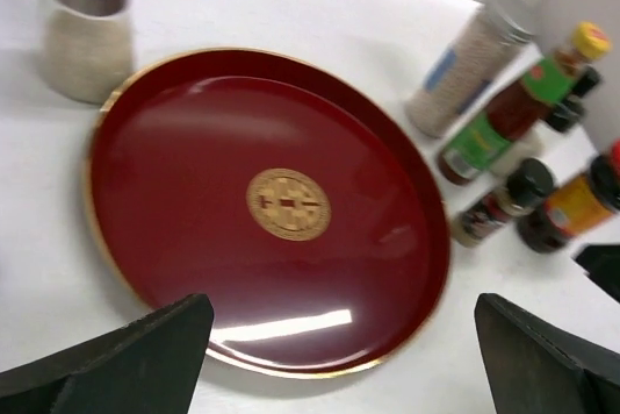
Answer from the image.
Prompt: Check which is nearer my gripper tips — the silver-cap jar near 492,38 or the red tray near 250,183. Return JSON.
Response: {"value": "red tray"}

